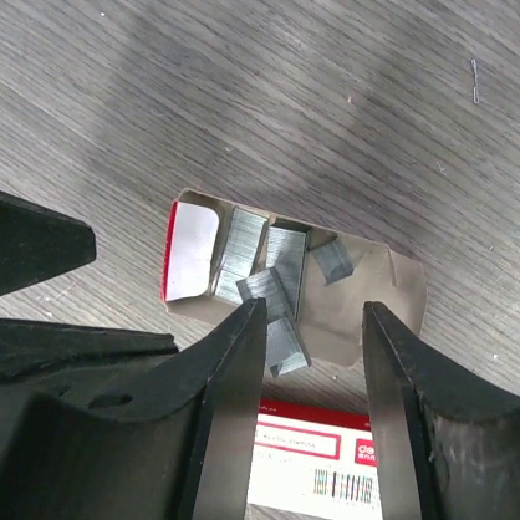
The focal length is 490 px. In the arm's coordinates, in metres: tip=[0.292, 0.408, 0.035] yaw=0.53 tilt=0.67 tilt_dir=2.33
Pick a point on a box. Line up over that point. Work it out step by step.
Box: pixel (315, 463)
Going straight down, the gripper lands at: (323, 292)
Error right in the picture ≈ -0.001 m
Error up in the picture ≈ -0.057 m
Picture right, in the arm's axes = (cos(yaw), sin(yaw)) = (cos(0.53), sin(0.53)) = (0.863, 0.506)
Picture up, in the arm's axes = (-sin(yaw), cos(yaw)) = (-0.506, 0.863)
Move = error right * picture right + error up * picture up = -0.001 * (0.863, 0.506) + (-0.057) * (-0.506, 0.863) = (0.028, -0.050) m
Goal = tip + move = (0.292, 0.408) + (0.028, -0.050) = (0.320, 0.358) m
Length of the move = sqrt(0.028^2 + (-0.050)^2) = 0.057 m
Lined up already (within 0.02 m)? 0.057 >= 0.02, so no
